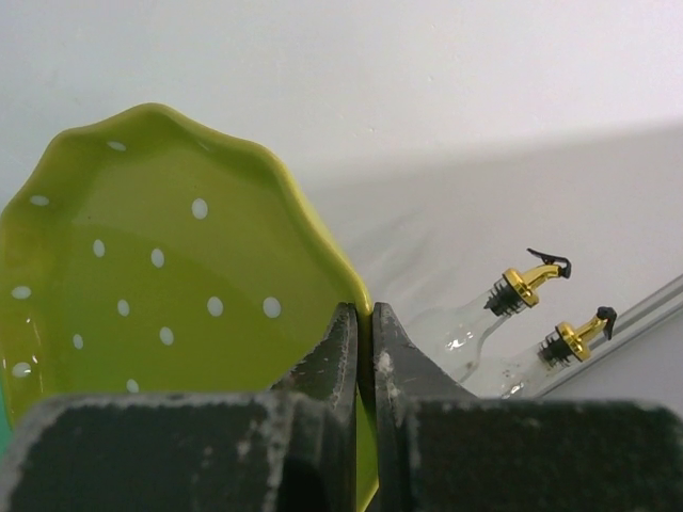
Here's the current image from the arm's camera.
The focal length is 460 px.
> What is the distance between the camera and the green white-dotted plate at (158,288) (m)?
Looks like 0.211 metres.
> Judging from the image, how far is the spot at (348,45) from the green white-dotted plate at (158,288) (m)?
It comes to 0.248 metres.
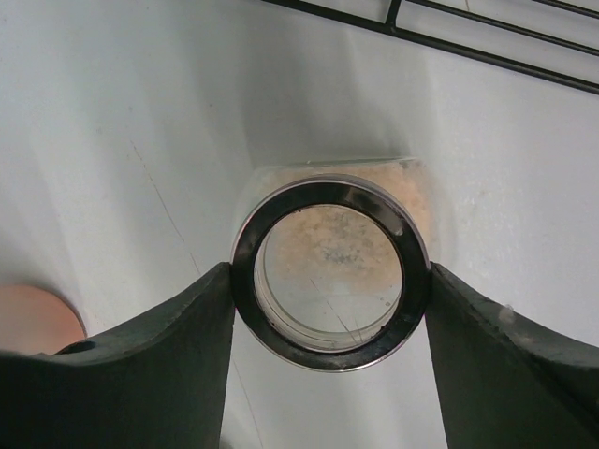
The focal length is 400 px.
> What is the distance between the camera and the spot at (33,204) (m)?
Looks like 0.269 metres.
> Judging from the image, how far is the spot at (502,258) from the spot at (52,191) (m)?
It comes to 0.279 metres.
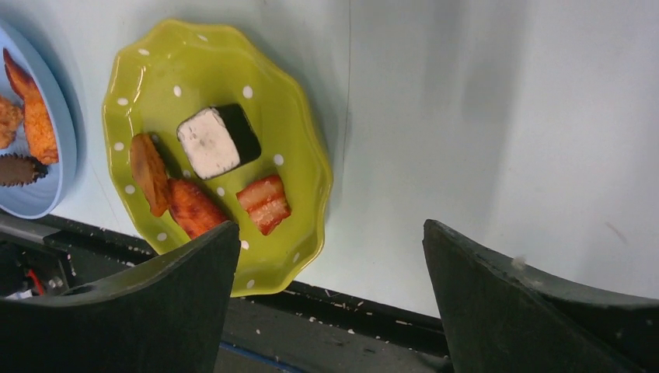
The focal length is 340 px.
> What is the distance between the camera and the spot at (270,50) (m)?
Looks like 0.207 metres.
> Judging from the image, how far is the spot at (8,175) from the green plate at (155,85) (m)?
It comes to 0.219 metres.
